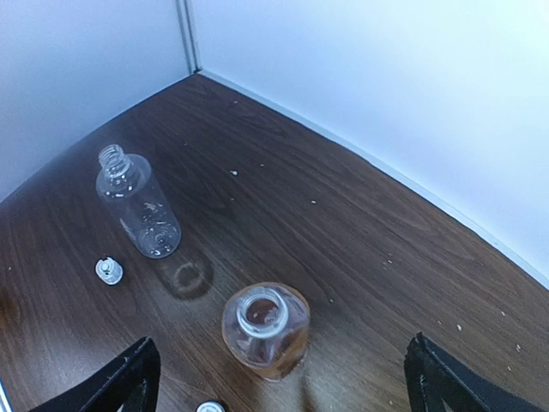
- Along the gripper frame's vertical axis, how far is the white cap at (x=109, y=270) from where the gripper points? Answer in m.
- 0.131 metres down
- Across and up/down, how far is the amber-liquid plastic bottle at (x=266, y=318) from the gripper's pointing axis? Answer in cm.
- 1.0 centimetres to the left and 4.4 centimetres down
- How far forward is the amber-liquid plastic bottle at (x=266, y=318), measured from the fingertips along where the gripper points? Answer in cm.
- 6.4 centimetres
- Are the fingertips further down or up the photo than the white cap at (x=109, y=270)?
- down
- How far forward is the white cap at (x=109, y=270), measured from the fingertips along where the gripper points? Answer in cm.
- 21.2 centimetres
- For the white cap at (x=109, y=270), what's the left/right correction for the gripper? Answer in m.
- 0.231 metres to the left
